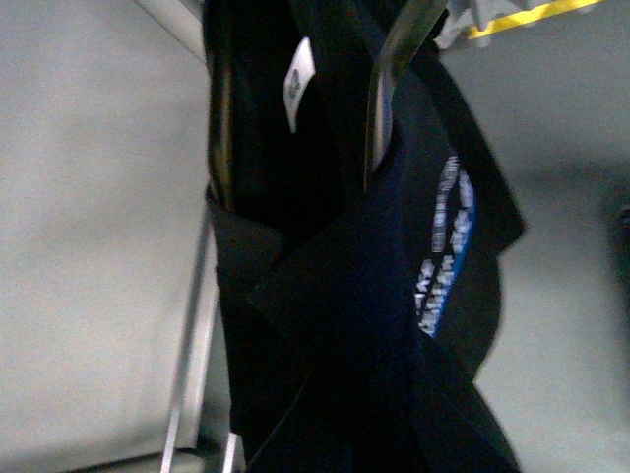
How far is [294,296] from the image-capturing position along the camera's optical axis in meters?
0.07

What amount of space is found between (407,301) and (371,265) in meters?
0.01

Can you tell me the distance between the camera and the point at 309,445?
0.06 meters

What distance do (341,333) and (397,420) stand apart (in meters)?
0.02

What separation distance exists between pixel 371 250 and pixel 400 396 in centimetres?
2.4

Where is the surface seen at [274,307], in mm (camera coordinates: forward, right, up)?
(68, -7, -11)

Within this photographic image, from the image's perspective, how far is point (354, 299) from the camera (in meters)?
0.07

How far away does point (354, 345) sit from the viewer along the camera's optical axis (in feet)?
0.21

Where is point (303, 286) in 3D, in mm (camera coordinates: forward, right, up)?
(66, -2, -7)

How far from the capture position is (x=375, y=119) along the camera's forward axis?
0.08 meters

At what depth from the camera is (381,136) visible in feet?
0.27

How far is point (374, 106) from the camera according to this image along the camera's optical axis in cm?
8.4

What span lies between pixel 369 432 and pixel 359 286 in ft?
0.08

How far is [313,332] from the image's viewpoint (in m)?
0.07

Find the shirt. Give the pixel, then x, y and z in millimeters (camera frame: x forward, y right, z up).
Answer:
(335, 325), at (65, 3, -14)
